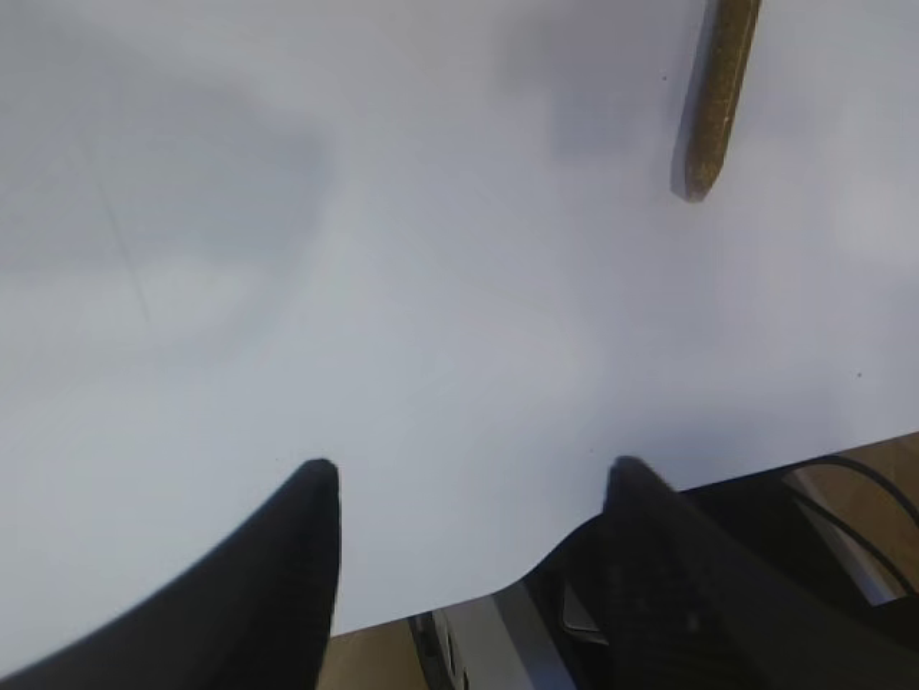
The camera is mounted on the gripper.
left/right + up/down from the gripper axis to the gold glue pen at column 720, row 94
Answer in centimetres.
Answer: Shift 9.4 cm to the right and 5.7 cm up.
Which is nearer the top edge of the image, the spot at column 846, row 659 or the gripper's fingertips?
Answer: The gripper's fingertips are closer to the top edge than the spot at column 846, row 659.
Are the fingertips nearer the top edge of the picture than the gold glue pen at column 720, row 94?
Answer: No.
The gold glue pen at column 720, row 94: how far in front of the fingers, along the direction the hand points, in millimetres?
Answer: The gold glue pen at column 720, row 94: 178 mm.
